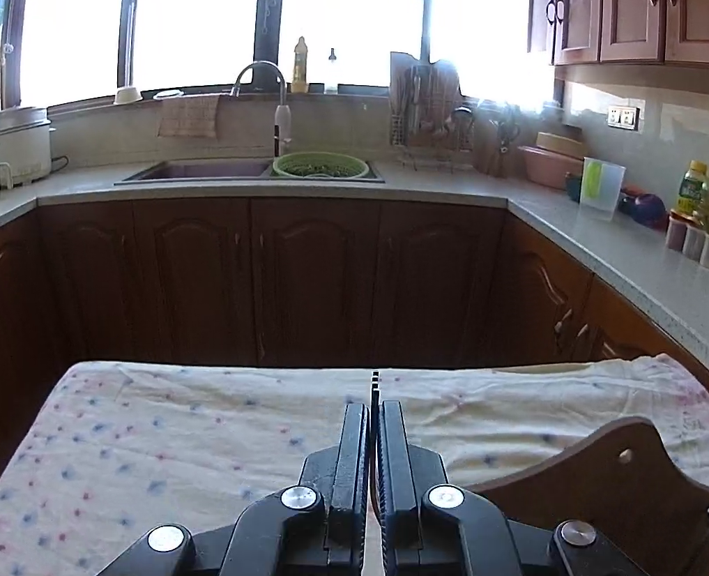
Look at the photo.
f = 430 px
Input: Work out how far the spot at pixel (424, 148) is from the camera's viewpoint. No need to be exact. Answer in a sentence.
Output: The z-distance from the camera to the spot at pixel (424, 148) is 1453 mm.
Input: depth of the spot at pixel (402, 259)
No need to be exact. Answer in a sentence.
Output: The camera sees the spot at pixel (402, 259) at a depth of 1202 mm.
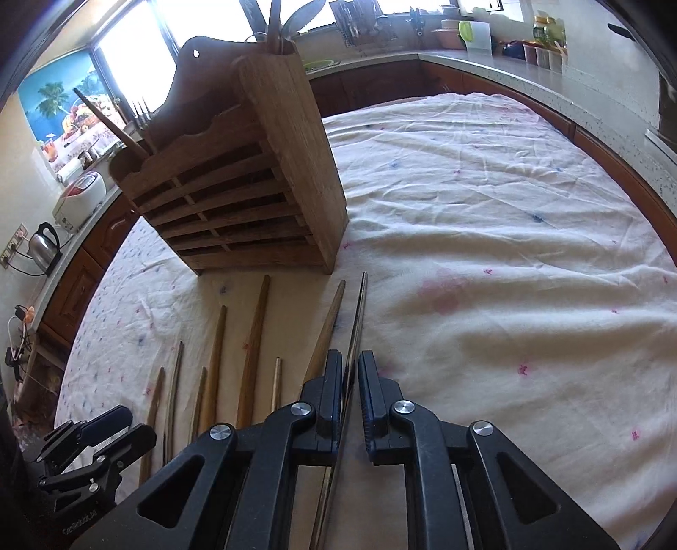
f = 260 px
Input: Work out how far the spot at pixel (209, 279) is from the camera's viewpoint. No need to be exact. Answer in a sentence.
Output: The z-distance from the camera to the spot at pixel (209, 279) is 204 mm.
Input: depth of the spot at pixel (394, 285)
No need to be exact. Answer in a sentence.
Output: The camera sees the spot at pixel (394, 285) at a depth of 150 mm.
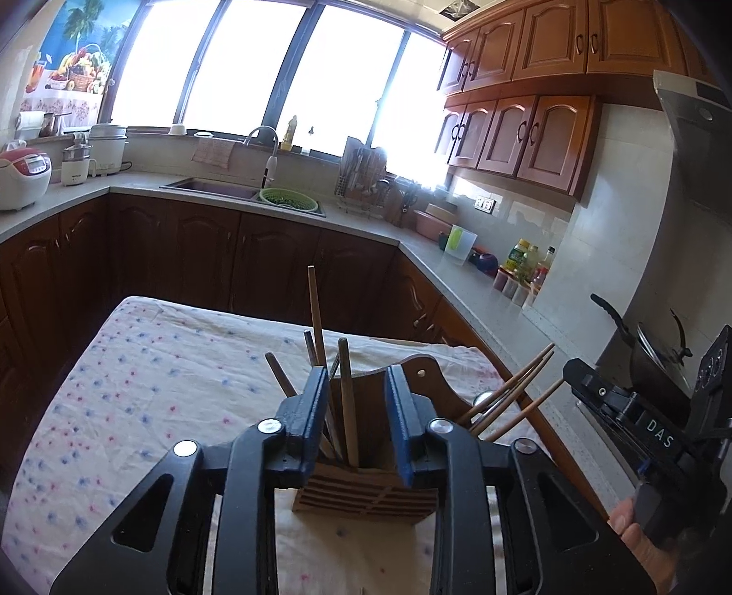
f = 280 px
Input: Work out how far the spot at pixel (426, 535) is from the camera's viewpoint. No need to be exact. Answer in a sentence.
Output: The z-distance from the camera to the spot at pixel (426, 535) is 228 mm.
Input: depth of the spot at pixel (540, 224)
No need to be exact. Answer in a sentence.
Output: The camera sees the spot at pixel (540, 224) at a depth of 1127 mm.
